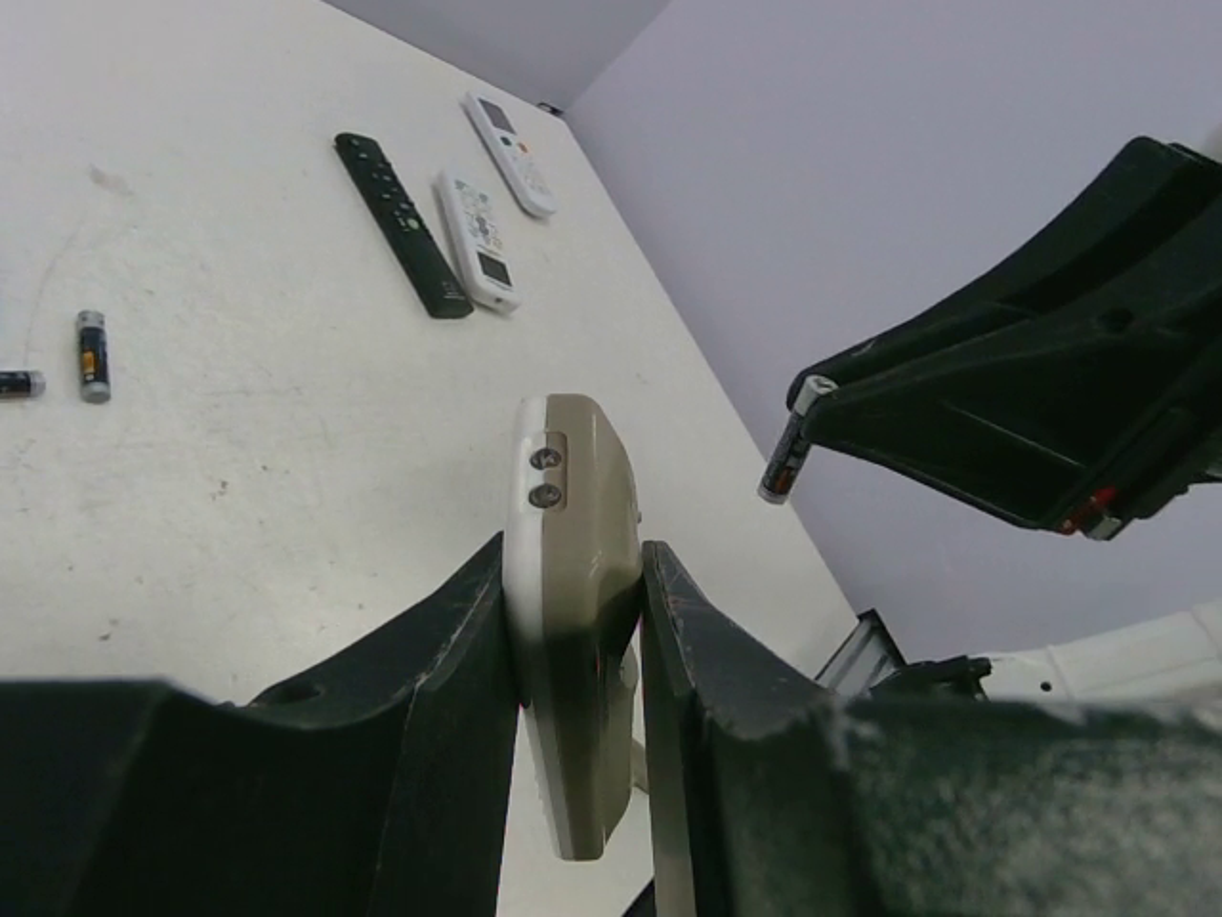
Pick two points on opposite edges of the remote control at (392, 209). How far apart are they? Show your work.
Physical span: about 15.2 cm
Endpoints: (350, 134), (455, 318)
Span in the image = sqrt((455 - 350)^2 + (318 - 134)^2) = 212 px
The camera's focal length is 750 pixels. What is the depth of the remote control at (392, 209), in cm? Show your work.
Distance from the camera = focal length * physical span / span in the image = 750 * 15.2 / 212 = 53.8 cm
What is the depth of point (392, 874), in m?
0.066
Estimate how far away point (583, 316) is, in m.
0.691
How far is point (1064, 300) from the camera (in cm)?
20.9
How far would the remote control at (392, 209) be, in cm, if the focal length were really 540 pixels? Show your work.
Distance from the camera = focal length * physical span / span in the image = 540 * 15.2 / 212 = 38.7 cm
